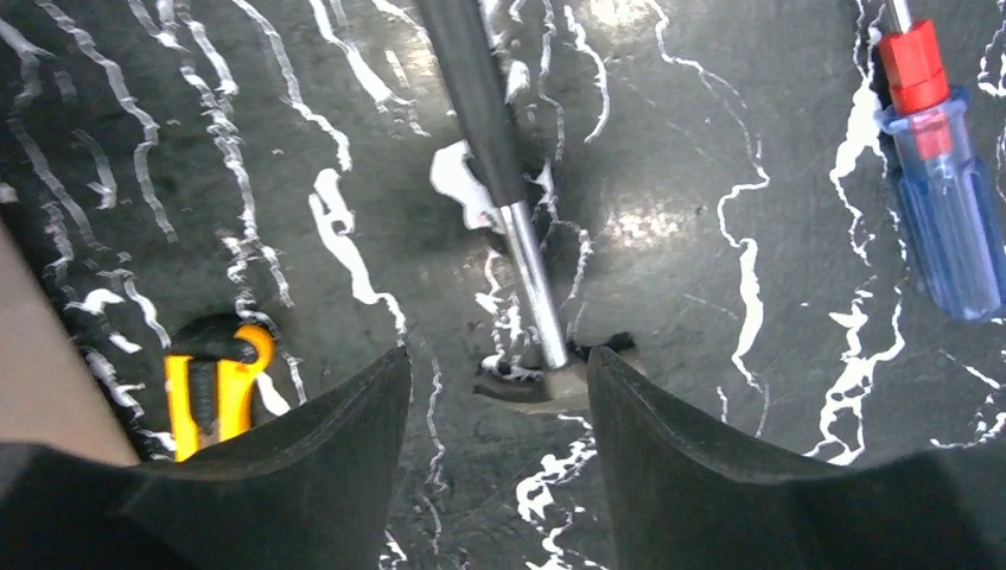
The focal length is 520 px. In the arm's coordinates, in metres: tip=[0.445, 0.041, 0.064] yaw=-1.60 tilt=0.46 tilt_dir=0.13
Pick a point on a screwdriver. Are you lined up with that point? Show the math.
Screwdriver: pixel (943, 226)
Going straight down, the gripper lands at: (491, 283)
Gap right in the image ≈ 0.146 m
Gap up in the image ≈ 0.029 m
Image right, in the arm's axes = (cos(yaw), sin(yaw)) = (cos(-1.60), sin(-1.60)) = (-0.029, -1.000)
Image up, in the arm's axes = (-sin(yaw), cos(yaw)) = (1.000, -0.029)
Move = gap right × image right + gap up × image up = 0.146 × (-0.029, -1.000) + 0.029 × (1.000, -0.029) = (0.025, -0.147) m
Goal = tip + move = (0.445, 0.041) + (0.025, -0.147) = (0.470, -0.106) m
Distance to move = √(0.025² + (-0.147)²) = 0.149 m
Lined up (within 0.02 m)? 0.149 ≥ 0.02, so no
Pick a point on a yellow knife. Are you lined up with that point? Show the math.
Yellow knife: pixel (220, 386)
Going straight down, the gripper lands at: (491, 283)
Gap right in the image ≈ -0.106 m
Gap up in the image ≈ -0.040 m
Image right, in the arm's axes = (cos(yaw), sin(yaw)) = (cos(-1.60), sin(-1.60)) = (-0.029, -1.000)
Image up, in the arm's axes = (-sin(yaw), cos(yaw)) = (1.000, -0.029)
Move = gap right × image right + gap up × image up = -0.106 × (-0.029, -1.000) + (-0.040) × (1.000, -0.029) = (-0.037, 0.107) m
Goal = tip + move = (0.445, 0.041) + (-0.037, 0.107) = (0.408, 0.148) m
Distance to move = √((-0.037)² + 0.107²) = 0.113 m
Lined up (within 0.02 m)? 0.113 ≥ 0.02, so no
